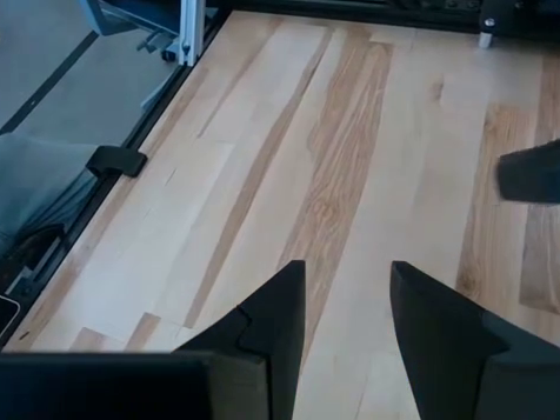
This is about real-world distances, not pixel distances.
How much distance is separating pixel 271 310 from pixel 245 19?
483 millimetres

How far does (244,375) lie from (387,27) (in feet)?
1.51

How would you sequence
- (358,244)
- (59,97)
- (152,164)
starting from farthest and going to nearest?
(59,97) → (152,164) → (358,244)

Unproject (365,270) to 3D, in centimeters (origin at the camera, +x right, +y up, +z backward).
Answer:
(6.6, -4.6, -29.0)

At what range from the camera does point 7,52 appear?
6.797ft

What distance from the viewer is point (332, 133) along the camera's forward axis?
1.193ft

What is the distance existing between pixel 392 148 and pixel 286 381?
298 mm

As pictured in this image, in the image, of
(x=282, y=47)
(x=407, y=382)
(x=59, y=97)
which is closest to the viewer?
(x=407, y=382)

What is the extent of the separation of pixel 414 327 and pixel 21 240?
0.38 m

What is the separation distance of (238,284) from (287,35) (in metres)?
0.30

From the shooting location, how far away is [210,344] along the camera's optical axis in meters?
0.06

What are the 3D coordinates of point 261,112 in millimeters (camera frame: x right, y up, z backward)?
(-18, 100, -395)

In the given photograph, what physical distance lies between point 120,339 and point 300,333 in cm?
25.3

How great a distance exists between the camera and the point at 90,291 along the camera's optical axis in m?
0.33

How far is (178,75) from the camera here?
0.45 meters

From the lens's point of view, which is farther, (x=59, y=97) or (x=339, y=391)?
(x=59, y=97)

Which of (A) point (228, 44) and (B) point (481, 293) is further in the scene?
(A) point (228, 44)

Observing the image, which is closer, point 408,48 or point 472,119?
point 472,119

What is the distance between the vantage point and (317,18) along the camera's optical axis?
45.7 cm

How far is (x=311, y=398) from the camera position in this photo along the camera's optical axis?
9.96 inches

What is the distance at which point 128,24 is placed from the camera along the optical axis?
50.54 inches

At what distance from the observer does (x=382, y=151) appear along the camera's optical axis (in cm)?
34.2

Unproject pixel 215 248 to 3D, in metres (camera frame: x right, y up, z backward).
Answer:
(-0.053, -0.032, -0.325)
